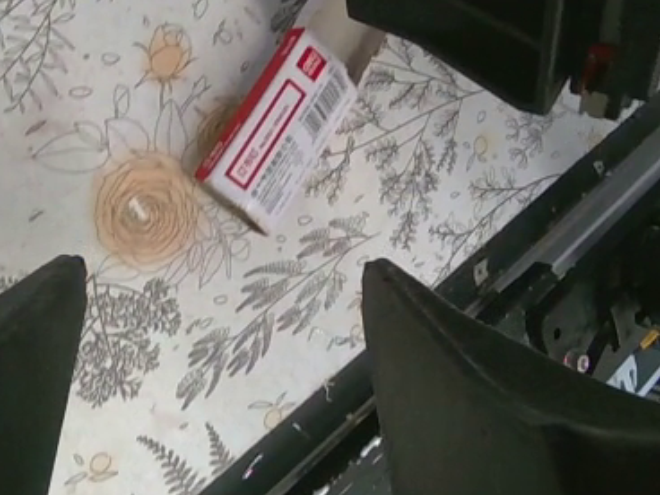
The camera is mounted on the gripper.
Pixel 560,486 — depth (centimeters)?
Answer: It's roughly 6.6 centimeters from the lens.
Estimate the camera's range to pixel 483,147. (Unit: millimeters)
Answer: Its depth is about 344 millimeters.
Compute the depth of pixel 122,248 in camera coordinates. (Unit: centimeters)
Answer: Approximately 23.7 centimeters.
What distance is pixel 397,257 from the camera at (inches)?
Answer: It's 12.6 inches away.
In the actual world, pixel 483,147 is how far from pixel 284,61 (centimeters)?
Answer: My estimate is 13.5 centimeters.
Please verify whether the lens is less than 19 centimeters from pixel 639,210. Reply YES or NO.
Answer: NO
